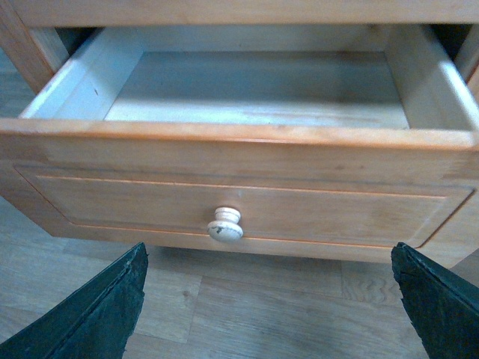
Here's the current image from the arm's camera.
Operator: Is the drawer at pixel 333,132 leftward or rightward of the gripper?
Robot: Right.
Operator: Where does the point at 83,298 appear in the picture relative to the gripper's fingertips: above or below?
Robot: Below.
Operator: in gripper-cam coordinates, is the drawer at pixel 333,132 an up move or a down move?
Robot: Up.
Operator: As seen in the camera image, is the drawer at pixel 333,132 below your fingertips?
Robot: No.
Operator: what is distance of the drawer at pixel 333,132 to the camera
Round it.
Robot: About 6 inches.
